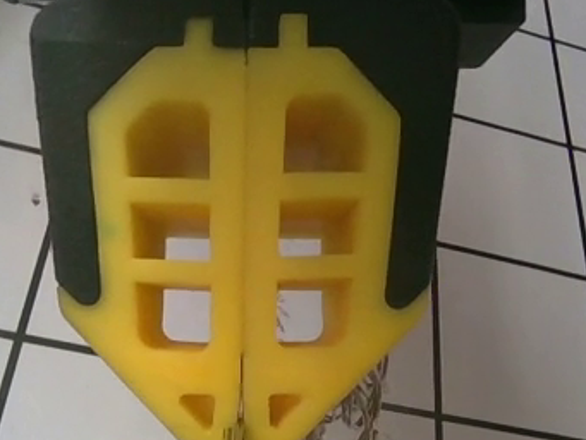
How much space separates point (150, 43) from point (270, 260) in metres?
0.031

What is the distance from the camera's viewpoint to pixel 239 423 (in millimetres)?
95

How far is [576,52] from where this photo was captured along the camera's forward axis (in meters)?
0.518

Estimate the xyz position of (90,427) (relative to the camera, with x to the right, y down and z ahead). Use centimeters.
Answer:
(-8.6, 8.7, 27.5)

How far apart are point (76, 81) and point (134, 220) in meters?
0.019

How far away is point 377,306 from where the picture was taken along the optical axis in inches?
3.66

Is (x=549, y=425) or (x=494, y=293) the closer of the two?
(x=549, y=425)

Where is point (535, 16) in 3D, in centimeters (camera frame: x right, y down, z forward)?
(17.8, -14.9, 52.8)

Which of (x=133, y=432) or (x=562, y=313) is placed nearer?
(x=133, y=432)

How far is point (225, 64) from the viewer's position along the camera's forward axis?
0.277 ft

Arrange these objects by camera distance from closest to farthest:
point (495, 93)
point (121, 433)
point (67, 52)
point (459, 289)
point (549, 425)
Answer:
point (67, 52), point (121, 433), point (549, 425), point (459, 289), point (495, 93)

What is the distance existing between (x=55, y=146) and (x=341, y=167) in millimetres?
39

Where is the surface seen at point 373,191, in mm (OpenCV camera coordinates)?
(10, -4, 89)

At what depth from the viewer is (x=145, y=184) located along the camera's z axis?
0.285 feet

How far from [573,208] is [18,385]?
1.104ft

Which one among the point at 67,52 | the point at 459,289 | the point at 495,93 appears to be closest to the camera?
the point at 67,52

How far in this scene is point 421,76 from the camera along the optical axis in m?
0.086

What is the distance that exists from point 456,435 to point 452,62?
275 millimetres

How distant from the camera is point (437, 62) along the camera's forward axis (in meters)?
0.086

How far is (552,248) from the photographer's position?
409 millimetres

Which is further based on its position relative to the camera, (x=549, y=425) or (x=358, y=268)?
(x=549, y=425)

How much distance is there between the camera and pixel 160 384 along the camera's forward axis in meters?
0.093

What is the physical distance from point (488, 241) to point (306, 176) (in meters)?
0.328
